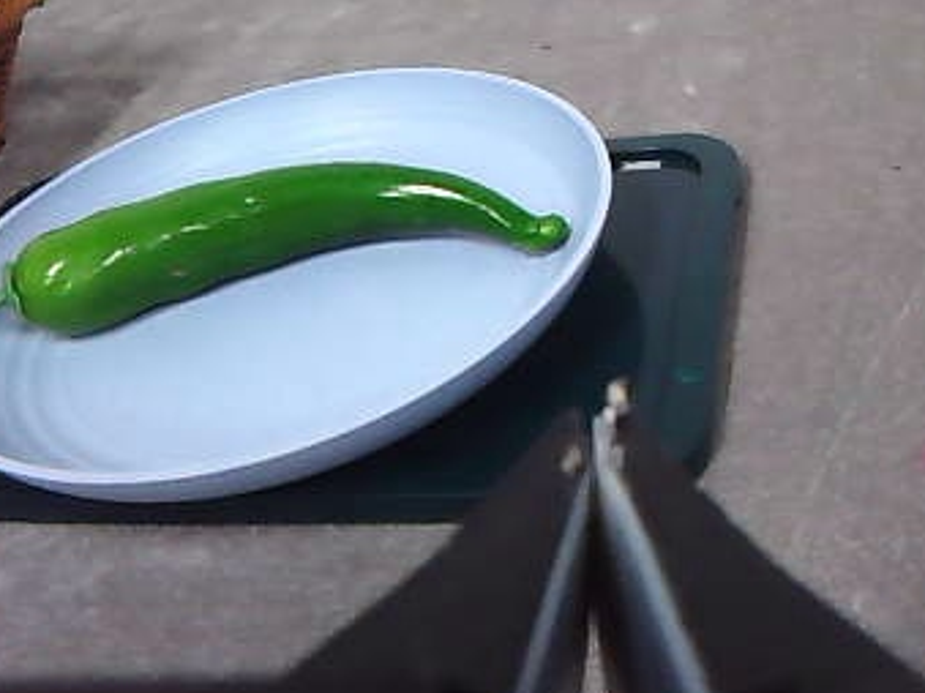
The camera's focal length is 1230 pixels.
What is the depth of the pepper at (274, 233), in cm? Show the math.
Physical span ~ 14.5 cm
Edges: (5, 282), (499, 194)
Apparent span = sqrt((499 - 5)**2 + (282 - 194)**2) = 502 px
Distance = focal length * physical span / apparent span = 1230 * 14.5 / 502 = 35.5 cm
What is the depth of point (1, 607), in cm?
29.6
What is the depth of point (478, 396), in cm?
32.4
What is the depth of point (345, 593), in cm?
28.1
